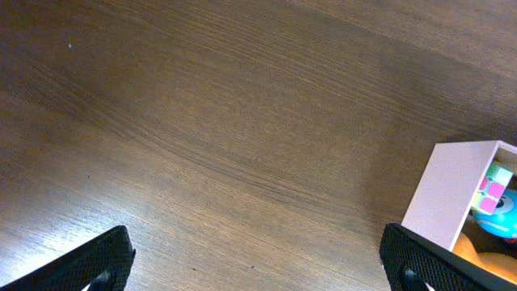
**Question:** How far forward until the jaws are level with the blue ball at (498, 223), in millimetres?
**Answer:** 166 millimetres forward.

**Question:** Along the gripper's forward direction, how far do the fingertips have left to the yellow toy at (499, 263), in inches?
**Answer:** I'd say 5.7 inches.

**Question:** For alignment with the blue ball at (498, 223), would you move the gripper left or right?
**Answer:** For the blue ball at (498, 223), it's right.

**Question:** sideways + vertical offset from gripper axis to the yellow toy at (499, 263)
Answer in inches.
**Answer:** It's 11.2 inches to the right and 7.4 inches down in the gripper's frame.

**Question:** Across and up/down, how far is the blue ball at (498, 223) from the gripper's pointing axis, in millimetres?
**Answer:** The alignment correction needed for the blue ball at (498, 223) in the gripper's frame is 283 millimetres to the right and 145 millimetres down.

